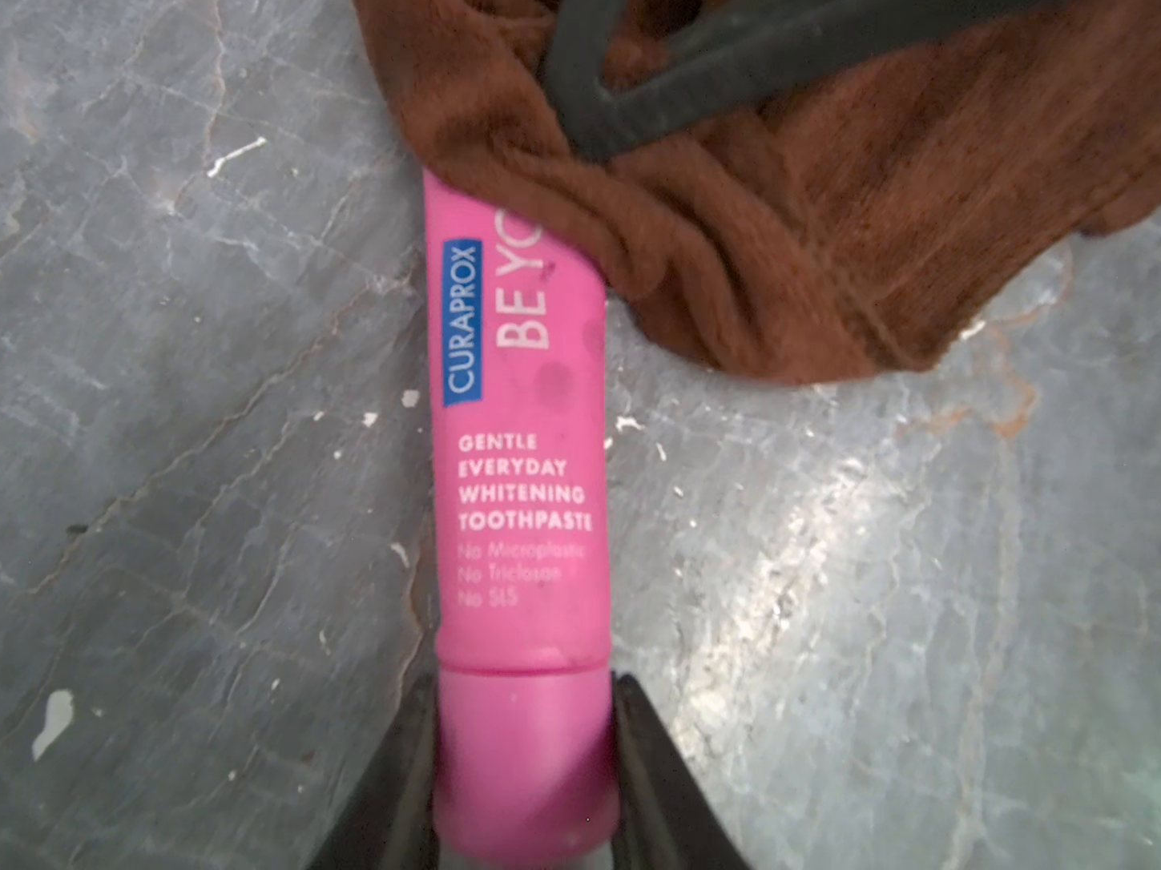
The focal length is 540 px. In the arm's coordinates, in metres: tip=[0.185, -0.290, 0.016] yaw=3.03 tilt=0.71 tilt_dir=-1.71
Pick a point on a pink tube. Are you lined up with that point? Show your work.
Pink tube: at (525, 791)
Going straight down, the gripper lands at: (524, 698)
Offset right in the picture ≈ 0.000 m
Offset up in the picture ≈ -0.005 m
Picture right, in the arm's axes = (cos(yaw), sin(yaw)) = (cos(3.03), sin(3.03)) = (-0.994, 0.111)
Picture up, in the arm's axes = (-sin(yaw), cos(yaw)) = (-0.111, -0.994)
Move = offset right * picture right + offset up * picture up = 0.000 * (-0.994, 0.111) + (-0.005) * (-0.111, -0.994) = (0.001, 0.005) m
Target = tip + move = (0.185, -0.290) + (0.001, 0.005) = (0.186, -0.285) m
Distance to move = sqrt(0.001^2 + 0.005^2) = 0.005 m
Lined up (within 0.02 m)? 0.005 < 0.02, so yes
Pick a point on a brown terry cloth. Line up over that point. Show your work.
Brown terry cloth: at (803, 237)
Going straight down, the gripper lands at: (524, 698)
Offset right in the picture ≈ 0.055 m
Offset up in the picture ≈ 0.080 m
Picture right, in the arm's axes = (cos(yaw), sin(yaw)) = (cos(3.03), sin(3.03)) = (-0.994, 0.111)
Picture up, in the arm's axes = (-sin(yaw), cos(yaw)) = (-0.111, -0.994)
Move = offset right * picture right + offset up * picture up = 0.055 * (-0.994, 0.111) + 0.080 * (-0.111, -0.994) = (-0.064, -0.073) m
Target = tip + move = (0.185, -0.290) + (-0.064, -0.073) = (0.121, -0.363) m
Distance to move = sqrt((-0.064)^2 + (-0.073)^2) = 0.097 m
Lined up before the move (within 0.02 m)? 0.097 >= 0.02, so no
